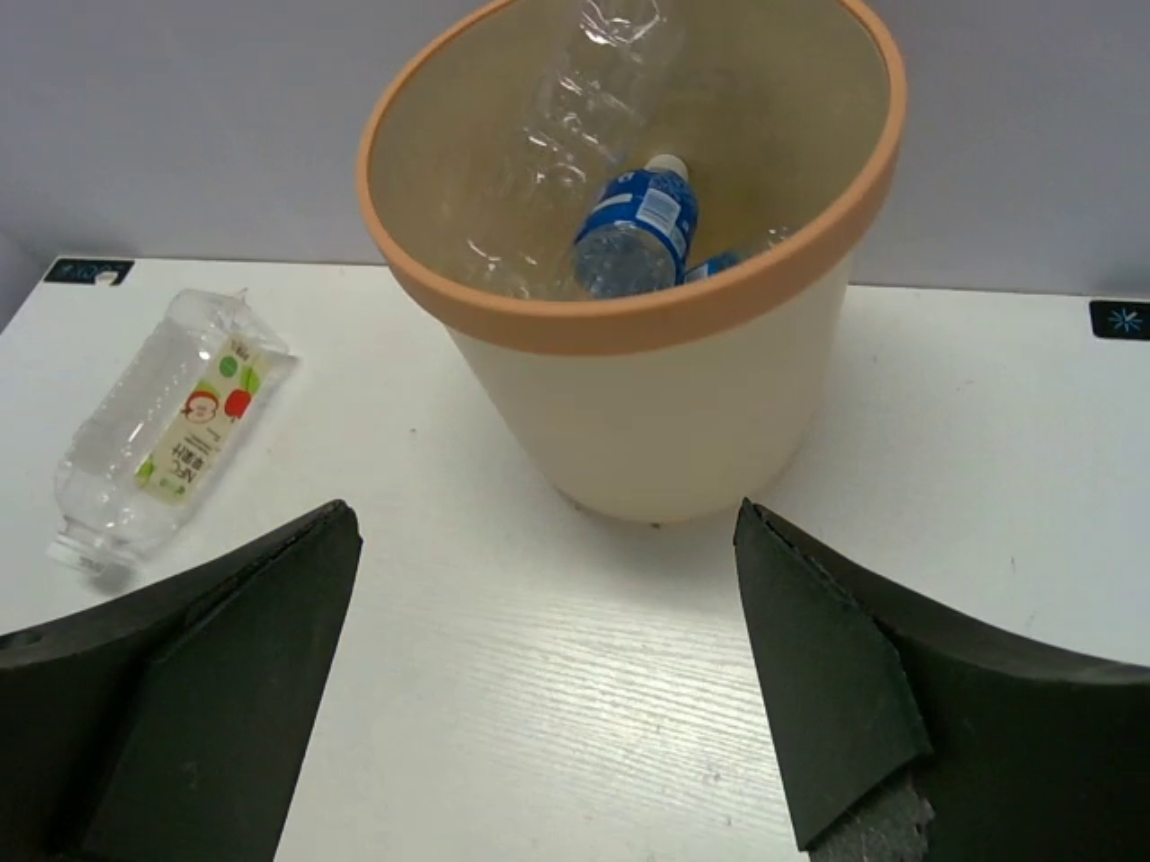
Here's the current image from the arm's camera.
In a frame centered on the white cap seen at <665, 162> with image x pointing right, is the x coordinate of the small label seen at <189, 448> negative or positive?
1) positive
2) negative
2) negative

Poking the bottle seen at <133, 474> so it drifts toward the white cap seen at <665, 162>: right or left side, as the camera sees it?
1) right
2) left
2) left

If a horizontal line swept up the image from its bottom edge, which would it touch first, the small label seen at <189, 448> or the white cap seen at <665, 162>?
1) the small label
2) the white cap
1) the small label

